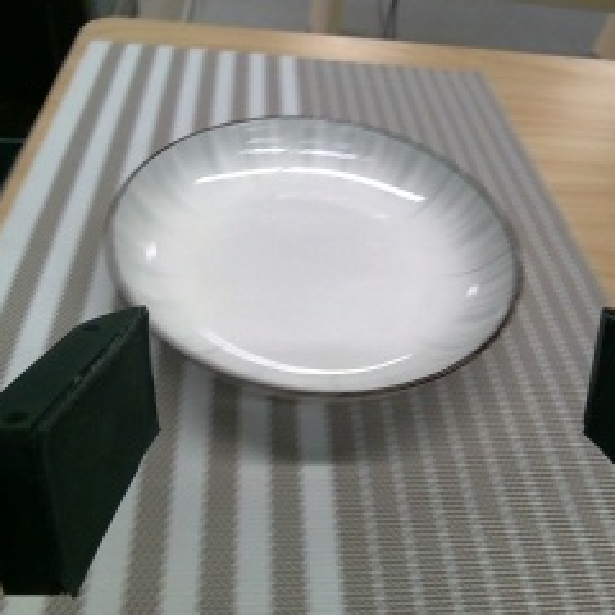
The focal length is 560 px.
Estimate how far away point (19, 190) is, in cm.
28.6
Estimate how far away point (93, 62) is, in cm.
38.2
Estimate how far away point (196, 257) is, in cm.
25.8
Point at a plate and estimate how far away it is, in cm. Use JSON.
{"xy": [313, 252], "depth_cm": 27.3}
